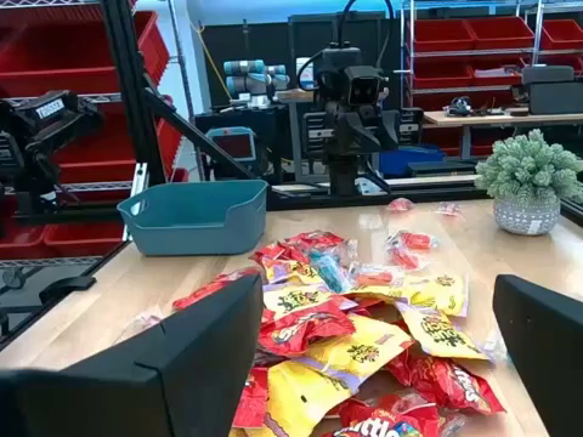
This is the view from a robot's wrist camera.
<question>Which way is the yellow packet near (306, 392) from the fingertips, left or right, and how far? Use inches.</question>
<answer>Left: 1.4 in.</answer>
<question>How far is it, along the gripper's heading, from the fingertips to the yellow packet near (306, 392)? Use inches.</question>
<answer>5.1 in.</answer>
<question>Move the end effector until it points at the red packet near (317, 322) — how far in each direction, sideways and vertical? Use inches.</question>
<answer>Left: 1.2 in / down: 5.3 in.</answer>
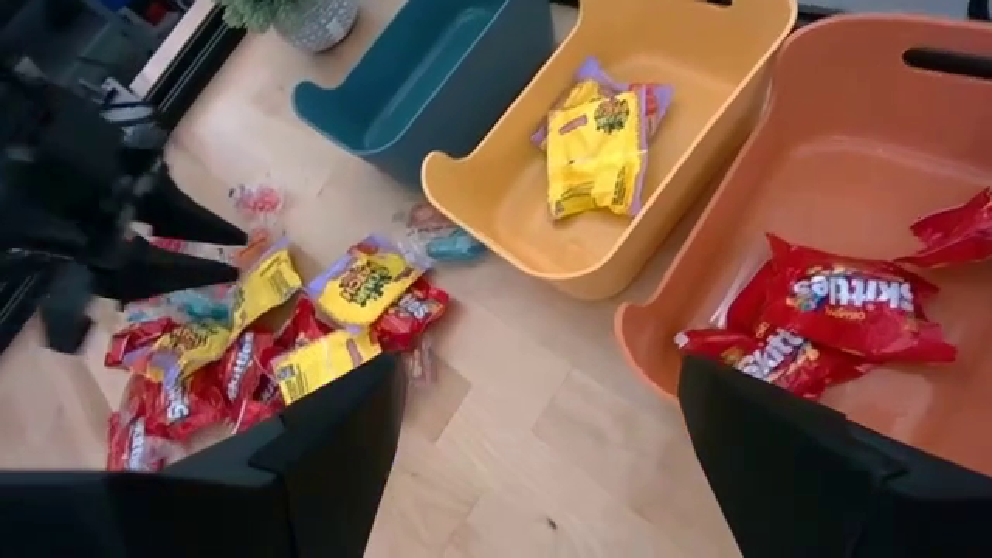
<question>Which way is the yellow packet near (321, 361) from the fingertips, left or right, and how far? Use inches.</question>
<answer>Left: 5.3 in.</answer>
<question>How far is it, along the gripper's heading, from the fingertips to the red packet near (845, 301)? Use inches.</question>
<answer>5.2 in.</answer>
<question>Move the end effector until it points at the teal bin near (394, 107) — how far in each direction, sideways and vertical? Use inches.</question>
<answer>Left: 4.2 in / up: 1.7 in.</answer>
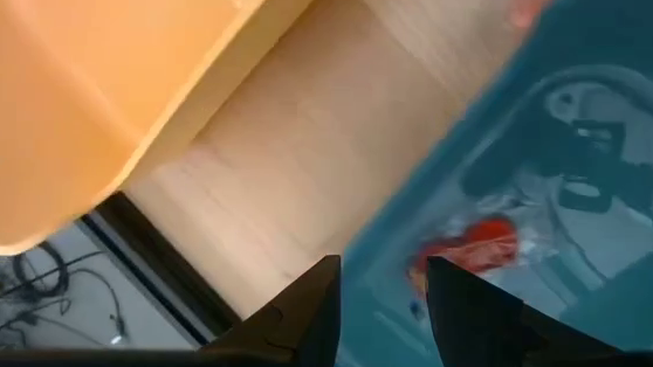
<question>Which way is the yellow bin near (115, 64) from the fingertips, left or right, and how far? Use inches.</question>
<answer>Left: 5.0 in.</answer>
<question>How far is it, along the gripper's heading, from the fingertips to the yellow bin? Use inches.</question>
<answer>3.7 in.</answer>
